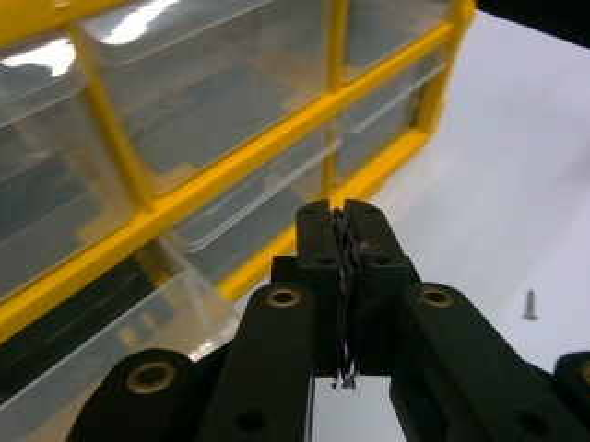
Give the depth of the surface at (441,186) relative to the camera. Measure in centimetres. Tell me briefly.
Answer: The surface at (441,186) is at a depth of 34cm.
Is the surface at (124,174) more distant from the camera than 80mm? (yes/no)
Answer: yes
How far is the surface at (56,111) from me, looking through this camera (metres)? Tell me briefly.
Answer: From the lens, the surface at (56,111) is about 0.12m away.
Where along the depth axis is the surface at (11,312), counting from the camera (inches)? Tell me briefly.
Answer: In this image, the depth of the surface at (11,312) is roughly 6in.
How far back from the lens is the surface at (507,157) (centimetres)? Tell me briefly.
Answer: The depth of the surface at (507,157) is 36cm.
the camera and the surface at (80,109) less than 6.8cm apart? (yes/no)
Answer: no
